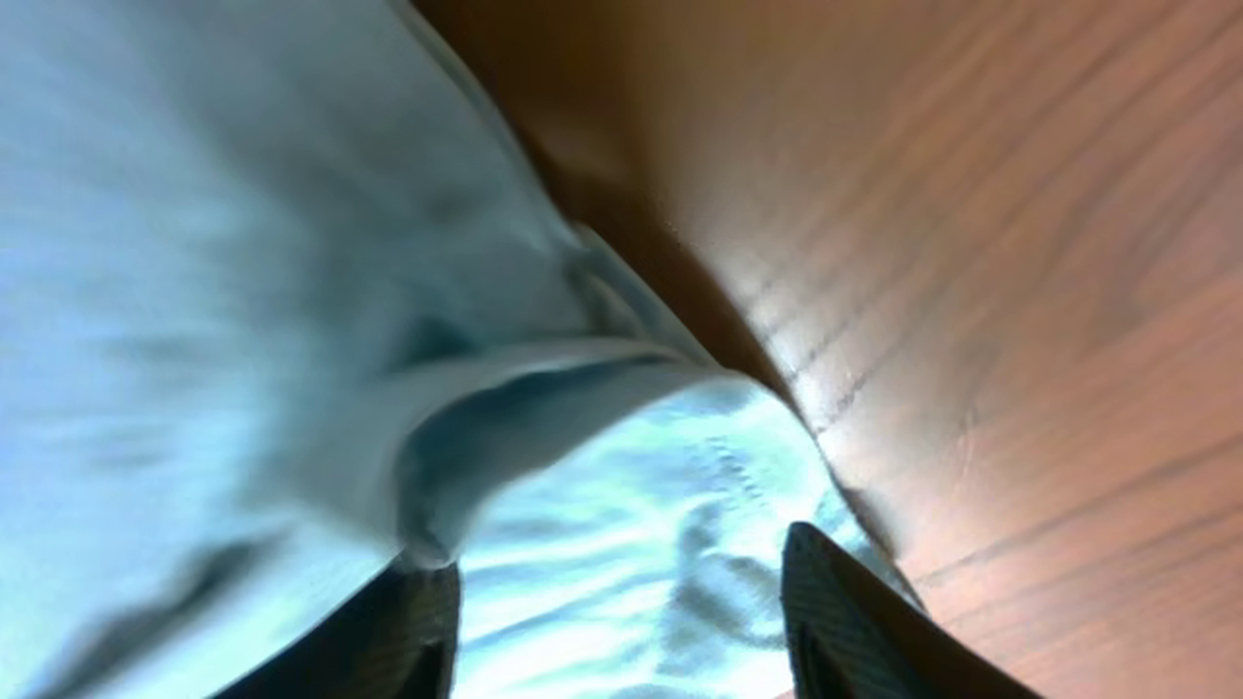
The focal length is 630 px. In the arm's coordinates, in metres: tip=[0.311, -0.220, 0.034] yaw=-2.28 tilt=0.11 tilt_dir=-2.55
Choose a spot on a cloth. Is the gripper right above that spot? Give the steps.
Cloth: pixel (346, 369)
Where the gripper would land: (597, 439)
Gap right in the picture ≈ -0.048 m
Gap up in the picture ≈ 0.014 m
Picture right, in the arm's axes = (cos(yaw), sin(yaw)) = (cos(-2.28), sin(-2.28)) = (-0.651, -0.759)
Picture up, in the arm's axes = (-sin(yaw), cos(yaw)) = (0.759, -0.651)
Move = gap right × picture right + gap up × picture up = -0.048 × (-0.651, -0.759) + 0.014 × (0.759, -0.651) = (0.042, 0.027) m
New position = tip + move = (0.311, -0.220) + (0.042, 0.027) = (0.353, -0.193) m
Distance to move = √(0.042² + 0.027²) = 0.050 m
Lined up (within 0.02 m)? 0.050 ≥ 0.02, so no
